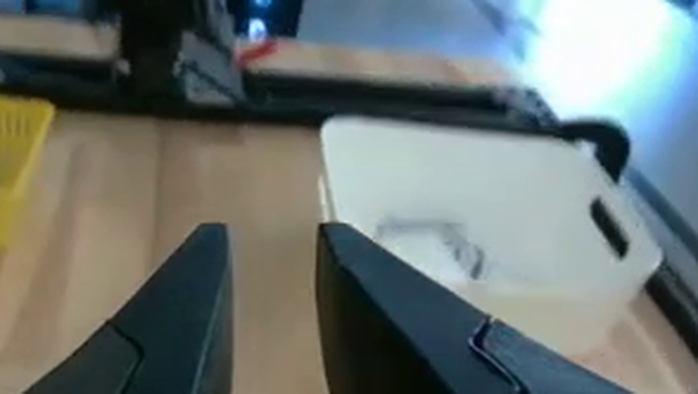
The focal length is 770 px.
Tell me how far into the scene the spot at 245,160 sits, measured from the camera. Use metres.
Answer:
0.631
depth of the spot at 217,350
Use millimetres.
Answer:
77
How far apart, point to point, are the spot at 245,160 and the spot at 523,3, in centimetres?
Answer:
318.8
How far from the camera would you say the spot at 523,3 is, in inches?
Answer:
141.1
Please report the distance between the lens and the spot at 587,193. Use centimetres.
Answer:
56.9
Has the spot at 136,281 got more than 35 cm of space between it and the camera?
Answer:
Yes.
